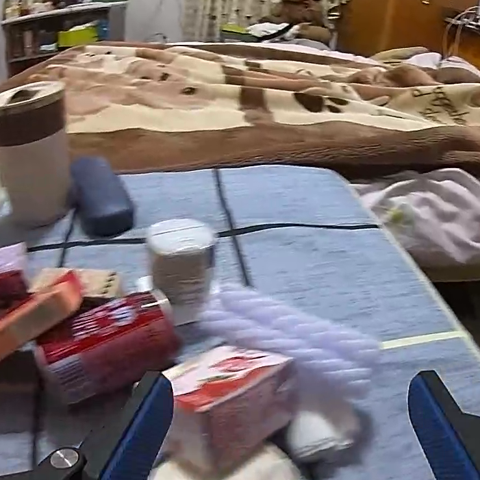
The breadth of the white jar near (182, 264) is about 4.4 cm.
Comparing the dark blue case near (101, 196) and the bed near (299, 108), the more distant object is the bed.
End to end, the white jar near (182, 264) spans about 7.5 cm.
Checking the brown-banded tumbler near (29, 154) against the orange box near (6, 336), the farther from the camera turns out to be the brown-banded tumbler.
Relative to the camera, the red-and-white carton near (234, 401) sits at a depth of 17.1 cm.
